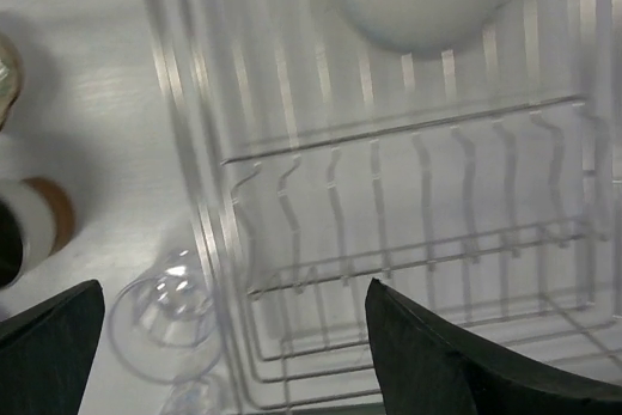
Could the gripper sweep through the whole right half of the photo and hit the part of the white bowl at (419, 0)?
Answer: yes
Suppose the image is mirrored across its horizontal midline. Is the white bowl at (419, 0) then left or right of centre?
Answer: right
